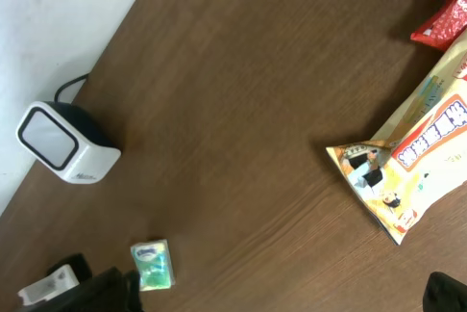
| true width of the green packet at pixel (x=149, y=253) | 5.5cm. |
